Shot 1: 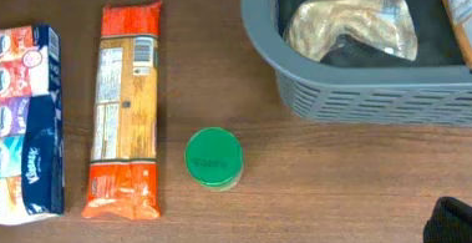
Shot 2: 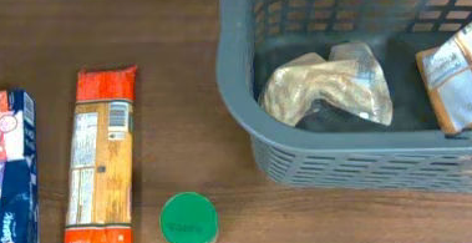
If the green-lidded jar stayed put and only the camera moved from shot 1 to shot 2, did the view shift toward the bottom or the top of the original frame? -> the top
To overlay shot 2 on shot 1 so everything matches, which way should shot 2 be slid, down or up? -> up
